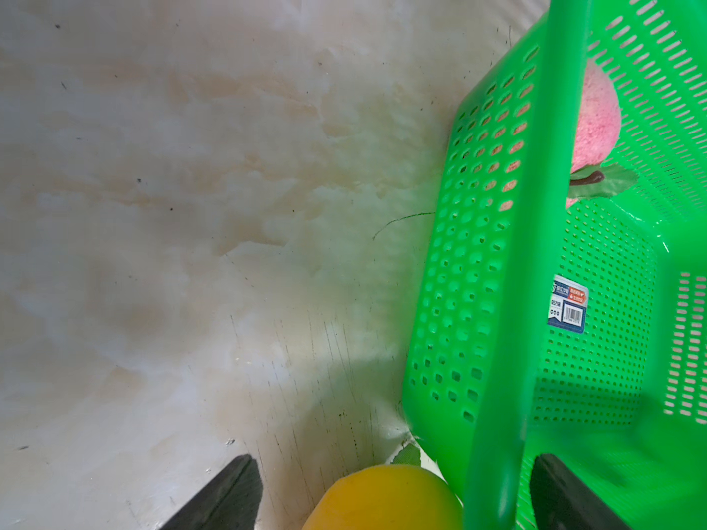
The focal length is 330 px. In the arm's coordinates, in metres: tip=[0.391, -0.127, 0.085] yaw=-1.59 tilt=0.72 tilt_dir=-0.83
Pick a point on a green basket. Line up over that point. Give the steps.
Green basket: pixel (661, 399)
Where the gripper would land: (308, 406)
Offset right in the picture ≈ 0.353 m
Offset up in the picture ≈ -0.053 m (as if seen from straight overhead; perspective puts the point's pixel above the landing spot)
Picture right, in the arm's axes = (cos(yaw), sin(yaw)) = (cos(-1.59), sin(-1.59)) = (-0.019, -1.000)
Picture up, in the arm's axes = (-sin(yaw), cos(yaw)) = (1.000, -0.019)
Move = offset right * picture right + offset up * picture up = 0.353 * (-0.019, -1.000) + (-0.053) * (1.000, -0.019) = (-0.060, -0.352) m
Goal = tip + move = (0.391, -0.127) + (-0.060, -0.352) = (0.331, -0.479) m
Length of the move = sqrt((-0.060)^2 + (-0.352)^2) = 0.357 m
Already lined up (within 0.02 m)? 0.357 >= 0.02, so no
